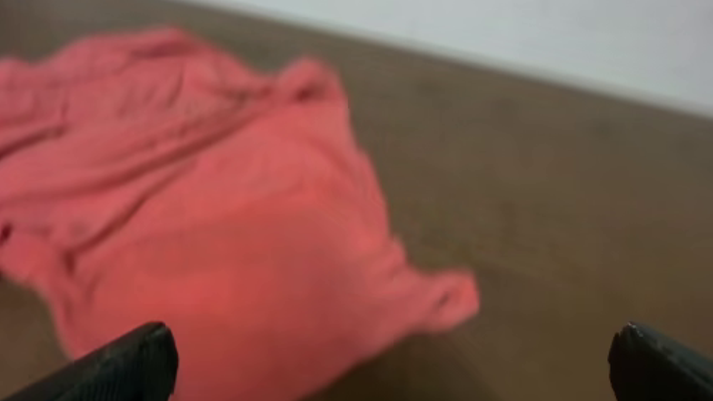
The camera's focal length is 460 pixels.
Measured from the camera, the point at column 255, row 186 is 13.8 inches away.
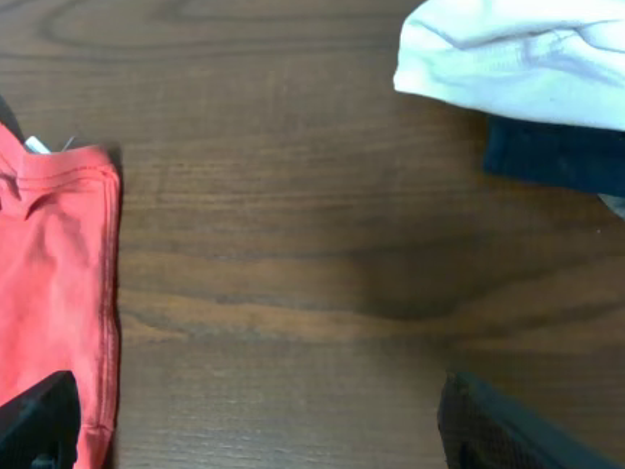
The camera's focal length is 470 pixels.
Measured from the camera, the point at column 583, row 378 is 9.2 inches away.
